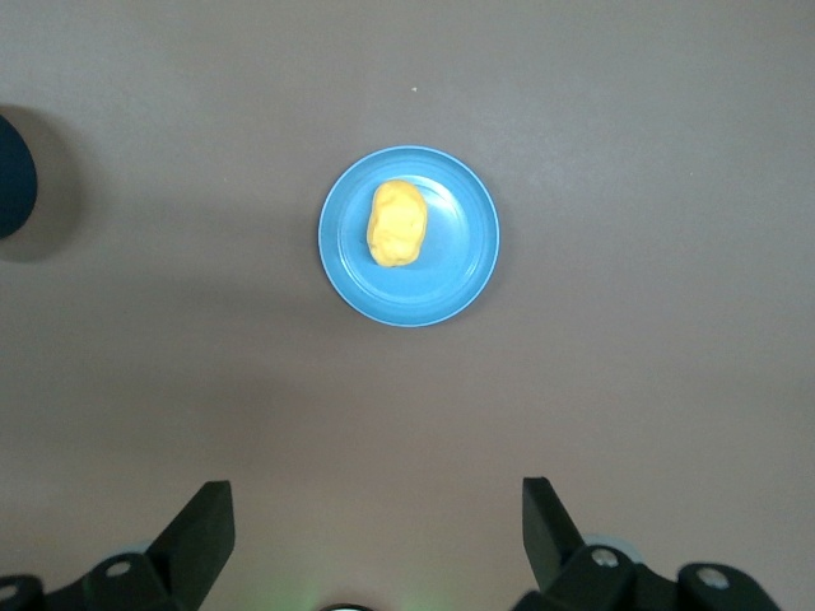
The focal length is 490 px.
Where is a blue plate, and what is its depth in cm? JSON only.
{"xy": [420, 293], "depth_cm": 57.1}
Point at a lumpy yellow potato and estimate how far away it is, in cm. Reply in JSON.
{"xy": [397, 223], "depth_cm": 51.2}
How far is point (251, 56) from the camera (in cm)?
52.0
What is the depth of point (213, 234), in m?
0.57
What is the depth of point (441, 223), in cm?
55.4
